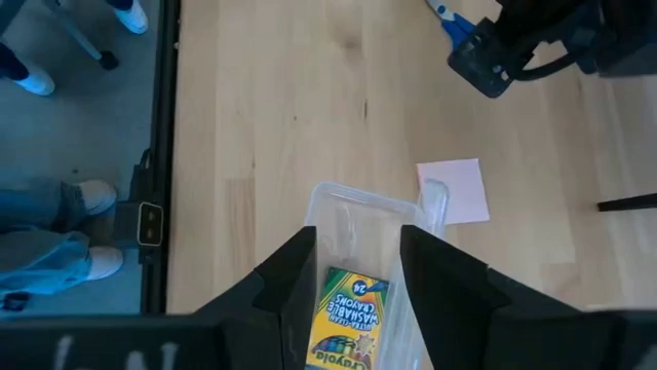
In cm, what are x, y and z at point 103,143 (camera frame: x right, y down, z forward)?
(-69.4, -13.0, 102.9)

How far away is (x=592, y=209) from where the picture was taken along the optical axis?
0.409 meters

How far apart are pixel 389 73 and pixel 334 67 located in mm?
72

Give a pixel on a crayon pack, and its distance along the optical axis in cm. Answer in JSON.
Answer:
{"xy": [349, 318], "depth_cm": 33.8}

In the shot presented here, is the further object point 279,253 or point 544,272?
point 544,272

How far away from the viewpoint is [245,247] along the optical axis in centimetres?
37.9

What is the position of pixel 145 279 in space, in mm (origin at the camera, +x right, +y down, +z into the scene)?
(-196, 101, 359)

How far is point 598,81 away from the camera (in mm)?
444

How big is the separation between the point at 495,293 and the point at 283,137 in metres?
0.362

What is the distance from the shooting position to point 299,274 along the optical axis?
3.00 inches

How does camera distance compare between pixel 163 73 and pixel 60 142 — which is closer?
pixel 163 73

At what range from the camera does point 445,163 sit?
0.406m

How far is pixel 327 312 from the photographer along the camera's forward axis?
1.111ft

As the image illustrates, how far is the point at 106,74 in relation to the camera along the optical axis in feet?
3.501

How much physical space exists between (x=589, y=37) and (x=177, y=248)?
1.381 feet

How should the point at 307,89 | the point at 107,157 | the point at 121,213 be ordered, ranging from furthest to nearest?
the point at 107,157, the point at 307,89, the point at 121,213

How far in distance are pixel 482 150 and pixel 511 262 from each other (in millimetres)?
138

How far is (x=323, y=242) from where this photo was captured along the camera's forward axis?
38.4 cm
